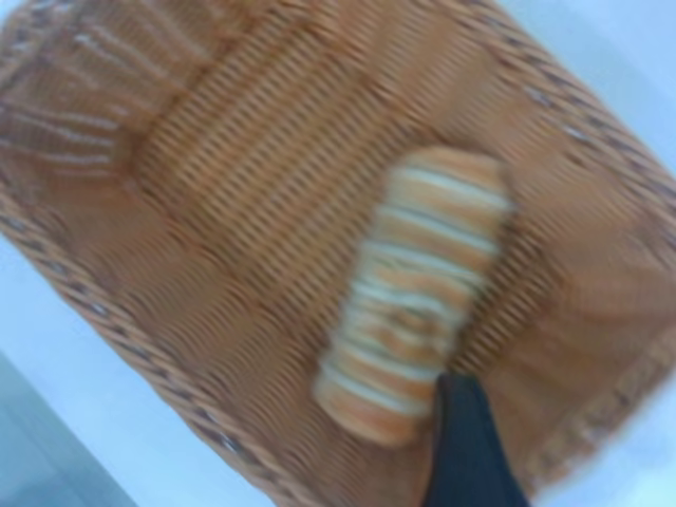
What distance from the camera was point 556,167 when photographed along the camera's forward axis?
0.933 ft

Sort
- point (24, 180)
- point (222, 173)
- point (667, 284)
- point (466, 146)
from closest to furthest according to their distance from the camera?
1. point (667, 284)
2. point (24, 180)
3. point (466, 146)
4. point (222, 173)

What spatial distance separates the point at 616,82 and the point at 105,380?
1.043 feet

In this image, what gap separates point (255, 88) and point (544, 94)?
15.4 cm

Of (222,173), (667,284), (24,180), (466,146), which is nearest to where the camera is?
(667,284)

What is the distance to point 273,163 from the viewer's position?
344 millimetres

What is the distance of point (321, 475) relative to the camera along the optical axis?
0.284 m

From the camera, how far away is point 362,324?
0.970 feet

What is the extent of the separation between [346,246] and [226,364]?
0.090 m

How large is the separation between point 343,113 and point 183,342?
0.478 feet

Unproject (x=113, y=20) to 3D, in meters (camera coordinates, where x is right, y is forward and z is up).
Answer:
(-0.100, 0.297, 0.109)

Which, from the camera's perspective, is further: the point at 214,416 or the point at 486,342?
the point at 486,342

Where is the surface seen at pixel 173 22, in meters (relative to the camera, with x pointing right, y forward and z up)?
(-0.079, 0.323, 0.118)

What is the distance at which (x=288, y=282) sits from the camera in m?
0.343

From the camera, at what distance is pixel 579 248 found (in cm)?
31.3

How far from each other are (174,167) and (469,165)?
6.19 inches

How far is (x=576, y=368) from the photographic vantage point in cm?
27.6

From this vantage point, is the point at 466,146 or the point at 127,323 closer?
the point at 127,323

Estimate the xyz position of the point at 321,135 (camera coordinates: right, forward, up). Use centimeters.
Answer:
(-0.6, 34.2, 6.5)

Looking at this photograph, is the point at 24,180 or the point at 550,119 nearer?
the point at 550,119

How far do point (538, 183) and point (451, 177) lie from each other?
0.138 feet

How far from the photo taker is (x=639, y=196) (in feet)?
0.848

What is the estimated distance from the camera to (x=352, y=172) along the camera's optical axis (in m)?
0.341
